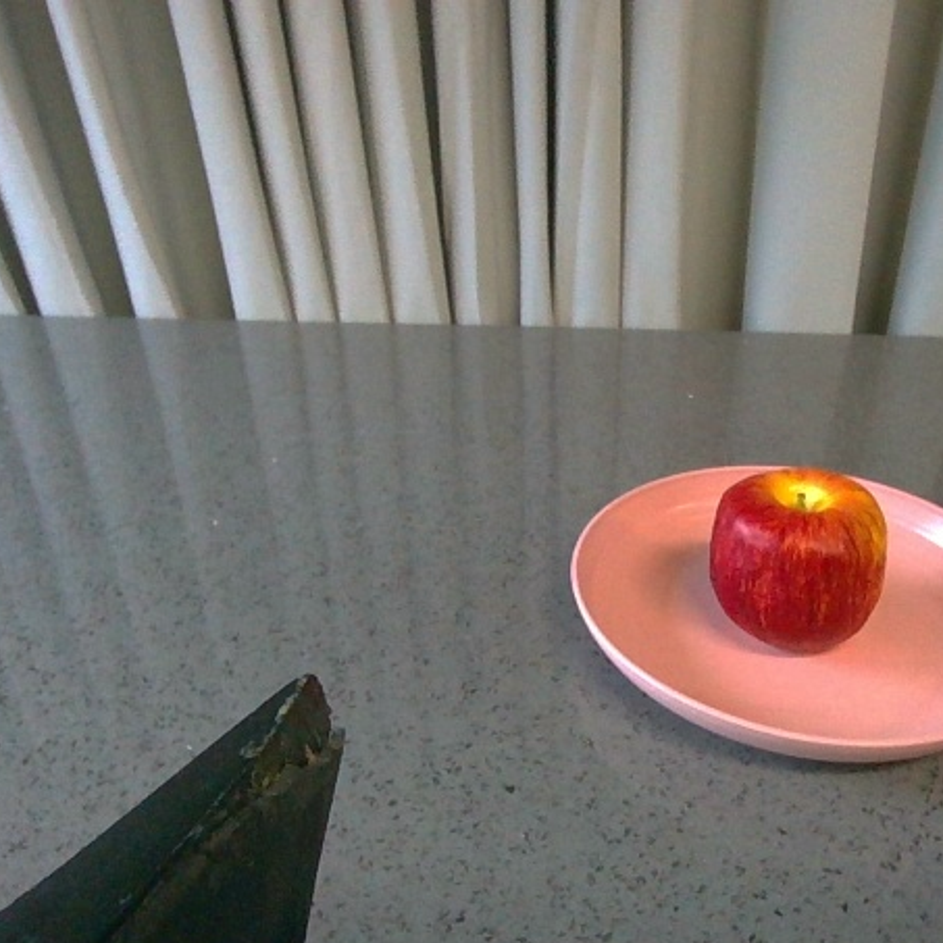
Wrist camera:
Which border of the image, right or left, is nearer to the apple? right
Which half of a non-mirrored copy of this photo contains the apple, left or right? right
